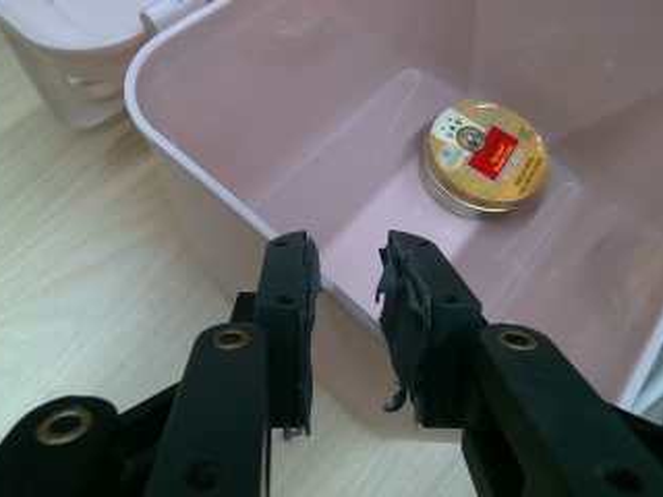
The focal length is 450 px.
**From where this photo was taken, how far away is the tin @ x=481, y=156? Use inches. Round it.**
10 inches

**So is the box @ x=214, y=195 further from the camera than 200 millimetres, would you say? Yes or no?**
no

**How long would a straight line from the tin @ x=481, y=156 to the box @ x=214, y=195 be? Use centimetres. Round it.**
20 centimetres

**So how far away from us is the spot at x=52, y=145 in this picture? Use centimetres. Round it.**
25 centimetres

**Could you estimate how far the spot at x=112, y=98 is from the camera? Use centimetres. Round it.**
24 centimetres

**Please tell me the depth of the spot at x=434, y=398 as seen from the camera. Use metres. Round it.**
0.08 metres

